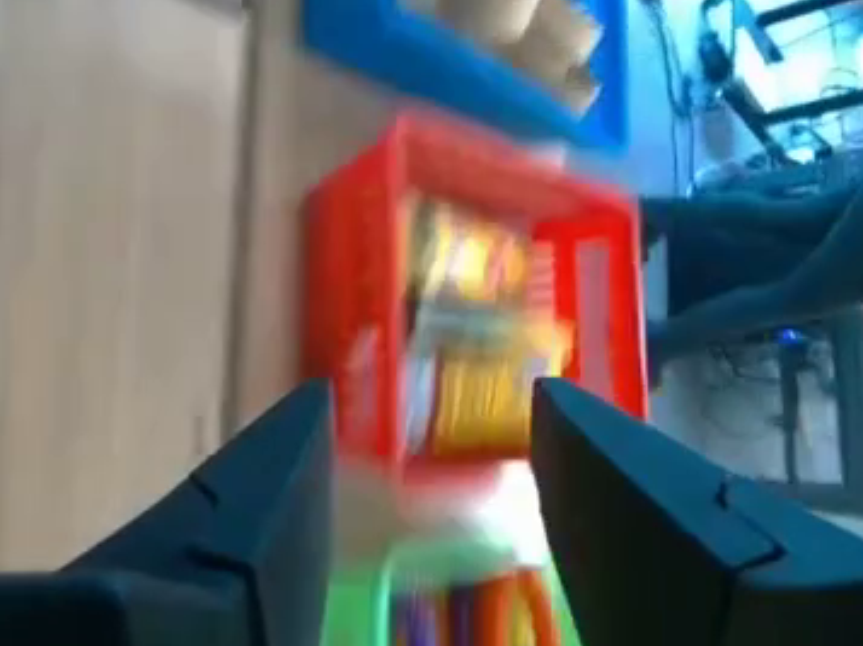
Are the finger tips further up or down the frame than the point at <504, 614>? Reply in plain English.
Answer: The finger tips are further up in the frame.
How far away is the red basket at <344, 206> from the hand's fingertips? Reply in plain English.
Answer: Distance from the fingertips to the red basket at <344, 206>: 16.7 cm.
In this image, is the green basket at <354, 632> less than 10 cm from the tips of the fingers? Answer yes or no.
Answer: No
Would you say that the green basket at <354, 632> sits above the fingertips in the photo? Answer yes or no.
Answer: No.
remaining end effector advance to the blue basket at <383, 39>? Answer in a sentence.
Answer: Only counting the approach direction, the blue basket at <383, 39> is forward of the fingertip plane by 19.6 cm.
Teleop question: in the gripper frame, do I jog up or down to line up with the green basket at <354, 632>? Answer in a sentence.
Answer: In gripper coordinates, pointing straight at the green basket at <354, 632> requires the gripper to move down.
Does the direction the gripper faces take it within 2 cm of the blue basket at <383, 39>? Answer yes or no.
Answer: No
